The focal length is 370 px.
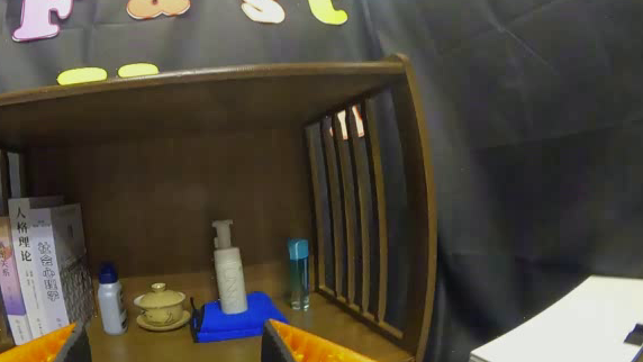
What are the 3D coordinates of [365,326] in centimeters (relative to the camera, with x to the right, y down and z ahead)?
(8.5, 24.4, 51.8)

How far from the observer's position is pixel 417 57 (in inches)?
52.96

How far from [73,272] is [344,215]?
1.406 ft

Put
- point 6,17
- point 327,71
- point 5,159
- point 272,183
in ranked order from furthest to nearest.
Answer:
point 6,17 > point 272,183 > point 5,159 > point 327,71

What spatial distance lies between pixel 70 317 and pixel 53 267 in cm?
9.5

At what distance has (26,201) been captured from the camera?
14.72 inches

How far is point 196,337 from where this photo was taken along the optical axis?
1.553ft

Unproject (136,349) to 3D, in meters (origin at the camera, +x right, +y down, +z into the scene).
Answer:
(-0.238, 0.284, 0.428)

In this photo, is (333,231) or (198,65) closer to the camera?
(333,231)

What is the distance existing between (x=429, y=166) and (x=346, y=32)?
127.4 cm

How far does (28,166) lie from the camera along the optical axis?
1.637 feet

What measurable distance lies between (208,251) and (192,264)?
4.1 centimetres

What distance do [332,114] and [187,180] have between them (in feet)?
0.942

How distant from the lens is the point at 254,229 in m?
0.670

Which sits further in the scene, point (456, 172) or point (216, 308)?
point (456, 172)

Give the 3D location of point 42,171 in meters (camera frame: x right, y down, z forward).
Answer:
(-0.485, -0.018, 0.513)

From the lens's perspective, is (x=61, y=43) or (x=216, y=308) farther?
(x=61, y=43)

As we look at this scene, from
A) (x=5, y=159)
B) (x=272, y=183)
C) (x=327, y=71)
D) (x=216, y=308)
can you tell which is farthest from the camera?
(x=272, y=183)

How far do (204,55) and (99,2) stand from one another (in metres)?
0.478

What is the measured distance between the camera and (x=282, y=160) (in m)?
0.695

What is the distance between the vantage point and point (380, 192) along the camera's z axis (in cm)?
46.9

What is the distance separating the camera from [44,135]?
397mm

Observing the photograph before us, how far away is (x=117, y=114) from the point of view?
0.363m
